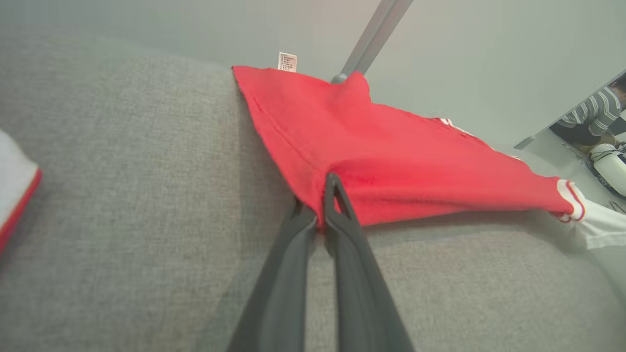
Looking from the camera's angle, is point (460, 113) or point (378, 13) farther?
point (460, 113)

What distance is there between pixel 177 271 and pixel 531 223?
0.35 m

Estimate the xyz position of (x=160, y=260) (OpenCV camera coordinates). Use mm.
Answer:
(-70, 39, 116)

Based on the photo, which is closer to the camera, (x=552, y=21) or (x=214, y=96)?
(x=214, y=96)

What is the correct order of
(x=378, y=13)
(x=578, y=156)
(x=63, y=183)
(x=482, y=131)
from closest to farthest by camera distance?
1. (x=63, y=183)
2. (x=378, y=13)
3. (x=482, y=131)
4. (x=578, y=156)

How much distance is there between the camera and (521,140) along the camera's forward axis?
107.3 cm

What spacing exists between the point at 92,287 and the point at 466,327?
206 millimetres

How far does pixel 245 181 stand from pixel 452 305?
0.522 feet

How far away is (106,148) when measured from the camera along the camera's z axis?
5.38 inches

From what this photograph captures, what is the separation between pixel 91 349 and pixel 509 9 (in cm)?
85.6

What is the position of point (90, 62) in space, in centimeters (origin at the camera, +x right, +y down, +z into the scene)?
(-16.1, -8.2, 17.3)

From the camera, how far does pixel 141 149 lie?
0.14 metres

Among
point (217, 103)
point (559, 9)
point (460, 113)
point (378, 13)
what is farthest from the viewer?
point (460, 113)

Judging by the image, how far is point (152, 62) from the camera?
201 millimetres

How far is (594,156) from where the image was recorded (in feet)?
7.97

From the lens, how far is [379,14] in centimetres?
51.4

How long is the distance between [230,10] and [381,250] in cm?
48.6

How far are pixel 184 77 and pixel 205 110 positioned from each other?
0.145ft

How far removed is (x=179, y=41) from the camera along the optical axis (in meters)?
0.46

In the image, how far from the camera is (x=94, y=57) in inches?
7.02

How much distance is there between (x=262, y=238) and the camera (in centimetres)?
14.2

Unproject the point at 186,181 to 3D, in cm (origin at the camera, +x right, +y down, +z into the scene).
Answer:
(-7.2, 0.3, 14.4)

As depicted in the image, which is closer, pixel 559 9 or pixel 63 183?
pixel 63 183
